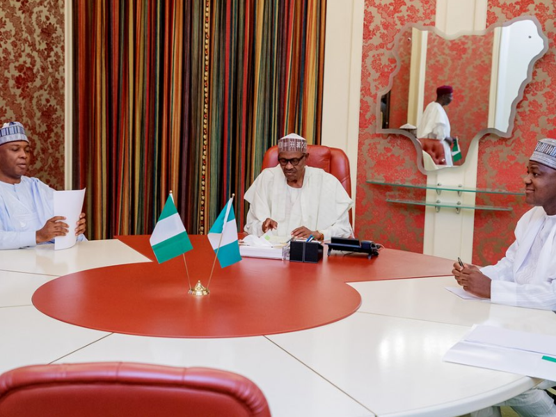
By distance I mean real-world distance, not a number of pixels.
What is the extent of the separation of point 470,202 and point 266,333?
2919 mm

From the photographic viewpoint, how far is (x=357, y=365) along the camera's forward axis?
1.31 meters

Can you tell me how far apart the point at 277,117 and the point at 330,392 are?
3.49 metres

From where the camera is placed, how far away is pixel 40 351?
4.41 ft

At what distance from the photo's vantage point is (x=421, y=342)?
4.84ft

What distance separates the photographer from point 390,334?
5.04 feet

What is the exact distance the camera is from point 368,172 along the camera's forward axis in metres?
4.37

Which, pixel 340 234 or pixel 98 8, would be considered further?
pixel 98 8

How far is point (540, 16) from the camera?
381 cm

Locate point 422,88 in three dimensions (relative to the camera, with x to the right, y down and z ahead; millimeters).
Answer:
(1007, -841, 4075)

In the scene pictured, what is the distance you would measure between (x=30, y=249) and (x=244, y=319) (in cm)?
141

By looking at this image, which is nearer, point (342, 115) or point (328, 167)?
point (328, 167)

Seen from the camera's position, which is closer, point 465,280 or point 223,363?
point 223,363

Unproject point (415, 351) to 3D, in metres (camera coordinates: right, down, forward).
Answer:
(0.33, 0.35, 1.41)

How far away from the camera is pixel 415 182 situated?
4205mm

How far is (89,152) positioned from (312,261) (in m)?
2.97

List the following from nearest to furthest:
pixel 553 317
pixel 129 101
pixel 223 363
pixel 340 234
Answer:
pixel 223 363, pixel 553 317, pixel 340 234, pixel 129 101

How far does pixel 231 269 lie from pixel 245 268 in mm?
63

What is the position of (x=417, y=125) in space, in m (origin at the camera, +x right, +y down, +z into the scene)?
(0.98, -0.58, 4.10)

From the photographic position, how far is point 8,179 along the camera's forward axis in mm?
2897

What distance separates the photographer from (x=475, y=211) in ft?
13.3

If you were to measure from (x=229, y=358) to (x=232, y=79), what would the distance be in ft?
11.4

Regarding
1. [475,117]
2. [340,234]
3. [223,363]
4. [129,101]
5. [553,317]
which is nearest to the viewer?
[223,363]
